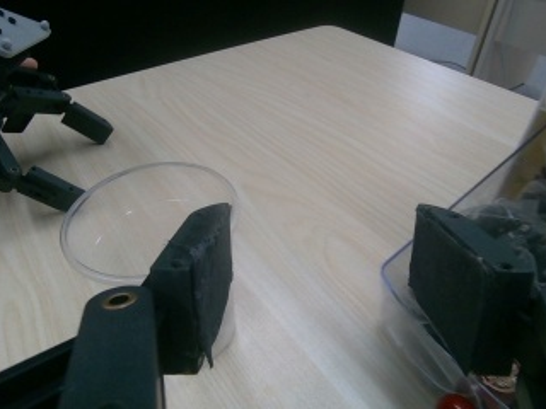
Prompt: I'm wondering how far the spot at pixel (x=12, y=113) is from the spot at pixel (x=301, y=295). Answer in cm.
Response: about 27.0 cm

Prompt: I'm wondering how far the spot at pixel (x=453, y=178) is from the spot at pixel (x=422, y=360). Answer in cm.
Response: about 19.2 cm

Prompt: I'm wondering how far the spot at pixel (x=432, y=385) is from the spot at pixel (x=354, y=29). Answer in cm.
Response: about 120.0 cm

Prompt: Next: the spot at pixel (x=12, y=113) or the spot at pixel (x=422, y=360), which is closer to the camera?
Response: the spot at pixel (x=422, y=360)

Prompt: Does the spot at pixel (x=432, y=385) lie beyond 10 cm of the camera? True or false?
Response: true

Prompt: Is the spot at pixel (x=354, y=29) set back farther from the camera than the spot at pixel (x=301, y=295)? True or false?
Response: true

Prompt: i need the depth for the spot at pixel (x=453, y=178)
Answer in cm.
Response: about 31.1 cm

